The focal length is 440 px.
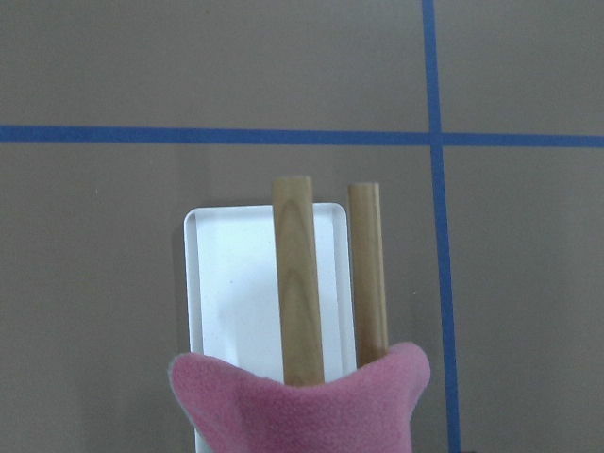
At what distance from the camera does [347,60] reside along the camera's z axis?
0.305m

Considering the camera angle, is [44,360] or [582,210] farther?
[582,210]

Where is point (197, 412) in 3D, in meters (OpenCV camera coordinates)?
(-0.038, 0.066, 0.158)

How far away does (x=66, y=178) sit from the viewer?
25.5 centimetres

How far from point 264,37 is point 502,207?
0.703ft

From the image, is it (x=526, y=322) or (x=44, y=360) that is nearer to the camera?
(x=44, y=360)

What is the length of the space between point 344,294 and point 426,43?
0.634 ft

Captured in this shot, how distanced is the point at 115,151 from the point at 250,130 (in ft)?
0.273

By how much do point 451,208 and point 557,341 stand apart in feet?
0.460

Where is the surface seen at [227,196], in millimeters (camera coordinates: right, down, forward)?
(-47, -21, 280)

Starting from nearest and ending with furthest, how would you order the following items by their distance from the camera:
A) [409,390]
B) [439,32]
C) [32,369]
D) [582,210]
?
[409,390] → [32,369] → [439,32] → [582,210]

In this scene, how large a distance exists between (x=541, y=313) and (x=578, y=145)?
0.141 metres

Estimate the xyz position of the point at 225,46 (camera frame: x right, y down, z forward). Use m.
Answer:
(-0.050, -0.118, 0.283)

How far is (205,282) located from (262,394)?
0.137m

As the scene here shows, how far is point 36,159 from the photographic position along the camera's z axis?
0.251 m

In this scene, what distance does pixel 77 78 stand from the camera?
0.259 m

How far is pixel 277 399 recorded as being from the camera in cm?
14.0

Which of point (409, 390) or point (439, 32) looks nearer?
point (409, 390)

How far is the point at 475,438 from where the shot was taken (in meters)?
0.322

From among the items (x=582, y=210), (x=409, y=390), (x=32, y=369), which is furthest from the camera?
(x=582, y=210)

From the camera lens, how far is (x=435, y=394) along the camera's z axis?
0.315 metres

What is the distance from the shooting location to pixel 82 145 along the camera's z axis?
0.258 meters

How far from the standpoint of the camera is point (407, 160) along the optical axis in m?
0.315
